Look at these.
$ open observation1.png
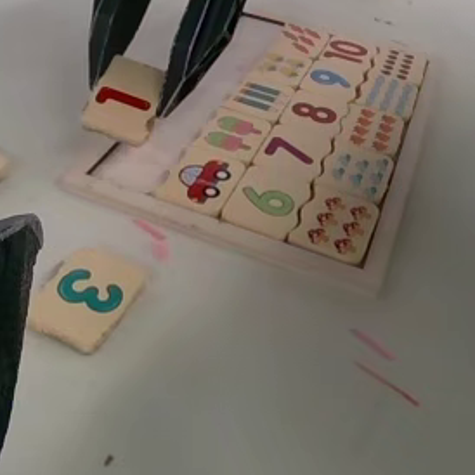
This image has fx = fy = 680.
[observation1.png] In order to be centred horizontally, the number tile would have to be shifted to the right.
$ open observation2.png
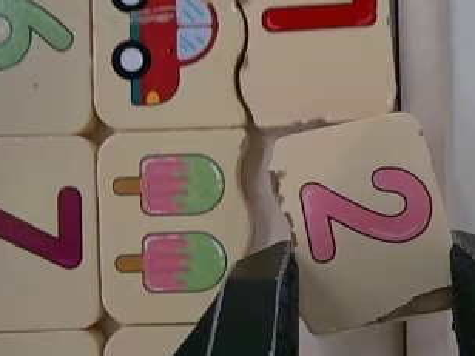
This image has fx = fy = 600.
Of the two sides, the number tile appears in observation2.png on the right.
